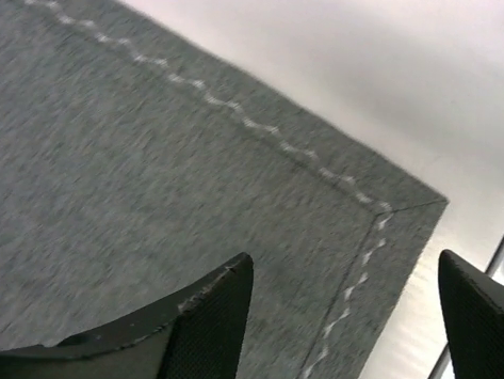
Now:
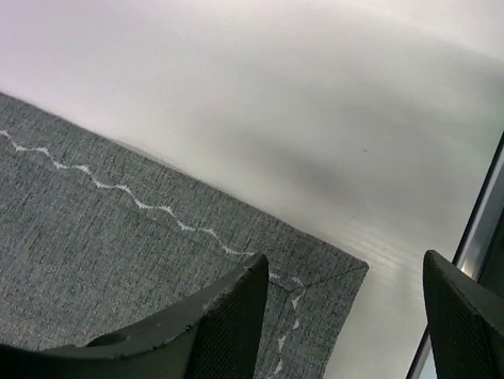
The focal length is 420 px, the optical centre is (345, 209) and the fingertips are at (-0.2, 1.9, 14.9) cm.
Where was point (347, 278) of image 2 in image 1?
[431, 208]
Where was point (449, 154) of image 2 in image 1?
out of view
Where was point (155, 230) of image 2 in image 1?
[260, 146]
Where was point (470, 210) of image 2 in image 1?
out of view
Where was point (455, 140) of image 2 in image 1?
out of view
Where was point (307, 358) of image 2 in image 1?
[391, 271]
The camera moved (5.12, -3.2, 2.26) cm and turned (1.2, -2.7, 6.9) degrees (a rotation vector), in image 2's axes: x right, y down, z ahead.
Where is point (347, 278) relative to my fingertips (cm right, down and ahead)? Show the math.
In image 1: (431, 208)
Lens distortion: small
Without the rotation = (431, 208) rotated by (-1.2, 2.7, -6.9) degrees = (452, 205)
Disparity in x = 452 - 347 = 105 px
Pixels from centre = 452 - 345 = 107 px
Depth = (focal length × move right - pixels from centre × move ahead) / disparity = (420 × 5.12 - 107 × 2.26) / 105 = (2150.4 - 241.82) / 105 = 1908.58 / 105 = 18.2 cm
Right of the camera = (x - centre x) × depth / focal length = (347 - 345) × 18.2 / 420 = 0.1 cm
Down from the camera = (y - centre y) × depth / focal length = (278 - 209) × 18.2 / 420 = 3.0 cm
Offset = (right, down, depth) - fingertips = (0.1, 3.0, 18.2) - (-0.2, 1.9, 14.9) = (0.3, 1.1, 3.3) cm
Would the fingertips close on that exact spot? no
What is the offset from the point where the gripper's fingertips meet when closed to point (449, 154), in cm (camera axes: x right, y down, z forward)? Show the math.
In image 1: out of view, so can't triangulate
Estimated depth ≈ 19.3 cm
Right of the camera = (x - centre x) × depth / focal length = (449 - 345) × 19.3 / 420 = 4.8 cm
Down from the camera = (y - centre y) × depth / focal length = (154 - 209) × 19.3 / 420 = -2.5 cm
Offset = (right, down, depth) - fingertips = (4.8, -2.5, 19.3) - (-0.2, 1.9, 14.9) = (5.0, -4.4, 4.4) cm
Would the fingertips close on that exact spot? no
